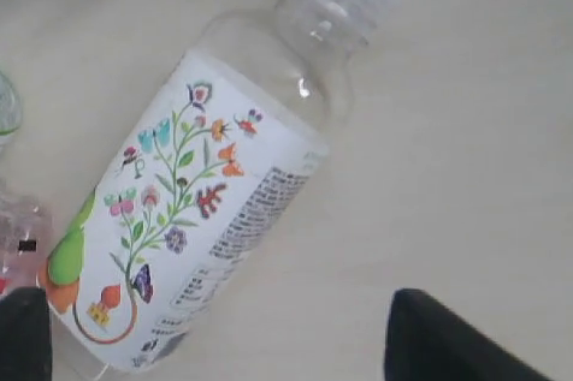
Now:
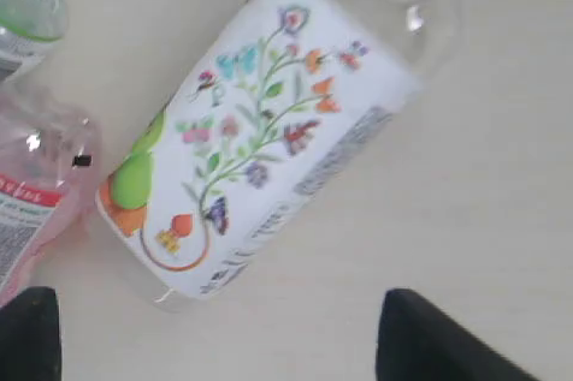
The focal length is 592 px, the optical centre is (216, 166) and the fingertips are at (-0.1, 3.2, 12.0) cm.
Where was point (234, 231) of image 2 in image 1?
[158, 298]
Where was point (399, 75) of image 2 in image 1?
[293, 137]
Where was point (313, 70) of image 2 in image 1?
[218, 137]
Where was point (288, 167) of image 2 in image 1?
[203, 230]
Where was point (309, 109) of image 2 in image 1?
[217, 174]
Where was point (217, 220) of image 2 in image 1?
[142, 288]
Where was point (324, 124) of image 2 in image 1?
[231, 187]
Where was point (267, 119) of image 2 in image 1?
[182, 186]
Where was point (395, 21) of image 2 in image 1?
[289, 91]
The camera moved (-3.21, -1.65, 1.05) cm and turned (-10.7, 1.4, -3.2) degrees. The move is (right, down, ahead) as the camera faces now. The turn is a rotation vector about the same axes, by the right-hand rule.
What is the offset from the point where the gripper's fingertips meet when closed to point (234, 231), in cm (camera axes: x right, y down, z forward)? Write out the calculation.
Match in image 1: (158, 298)
Lens distortion: small
With the camera's turn undone = (158, 298) rotated by (10.7, -1.4, 3.2) degrees = (141, 182)
Disparity in x = 141 - 234 = -93 px
Pixels from centre = 141 - 216 = -75 px
Depth = (focal length × move right - pixels from centre × move ahead) / disparity = (592 × (-3.21) - (-75) × 1.05) / (-93) = (-1900.32 - (-78.75)) / (-93) = -1821.57 / (-93) = 19.6 cm
Right of the camera = (x - centre x) × depth / focal length = (234 - 216) × 19.6 / 592 = 0.6 cm
Down from the camera = (y - centre y) × depth / focal length = (231 - 166) × 19.6 / 592 = 2.2 cm
From the fingertips = (right, down, depth) - fingertips = (0.6, 2.2, 19.6) - (-0.1, 3.2, 12.0) = (0.7, -1.0, 7.6) cm
Is that point where the fingertips would close? no
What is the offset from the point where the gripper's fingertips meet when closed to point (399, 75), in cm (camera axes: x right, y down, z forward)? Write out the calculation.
Match in image 1: (293, 137)
Lens distortion: small
With the camera's turn undone = (293, 137) rotated by (10.7, -1.4, 3.2) degrees = (285, 28)
Disparity in x = 285 - 399 = -114 px
Pixels from centre = 285 - 216 = 69 px
Depth = (focal length × move right - pixels from centre × move ahead) / disparity = (592 × (-3.21) - 69 × 1.05) / (-114) = (-1900.32 - 72.45) / (-114) = -1972.77 / (-114) = 17.3 cm
Right of the camera = (x - centre x) × depth / focal length = (399 - 216) × 17.3 / 592 = 5.3 cm
Down from the camera = (y - centre y) × depth / focal length = (75 - 166) × 17.3 / 592 = -2.7 cm
From the fingertips = (right, down, depth) - fingertips = (5.3, -2.7, 17.3) - (-0.1, 3.2, 12.0) = (5.4, -5.9, 5.3) cm
Is that point where the fingertips would close? no
